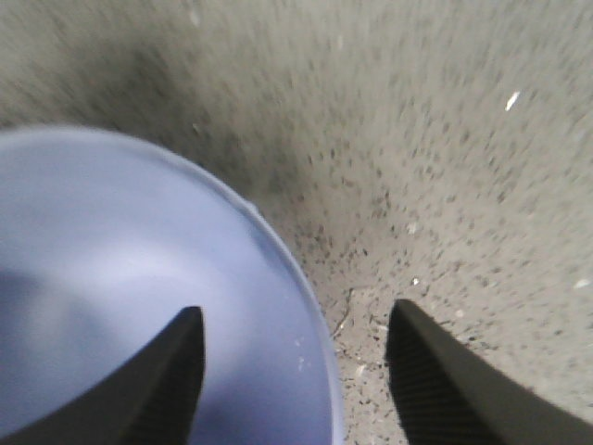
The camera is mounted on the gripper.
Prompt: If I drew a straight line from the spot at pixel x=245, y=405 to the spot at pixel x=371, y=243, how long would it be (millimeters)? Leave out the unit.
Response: 81

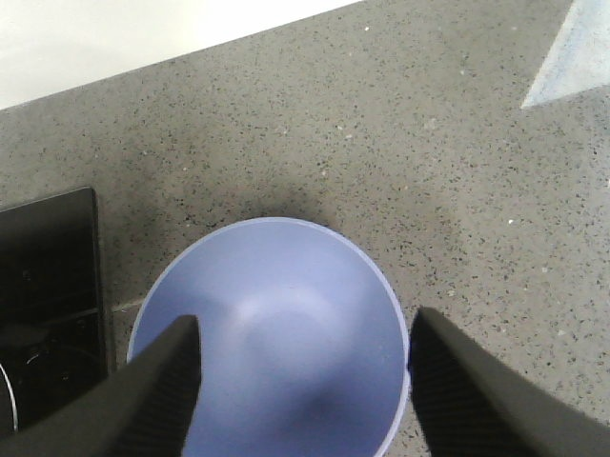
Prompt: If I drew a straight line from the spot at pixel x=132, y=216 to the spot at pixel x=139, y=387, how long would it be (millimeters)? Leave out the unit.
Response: 321

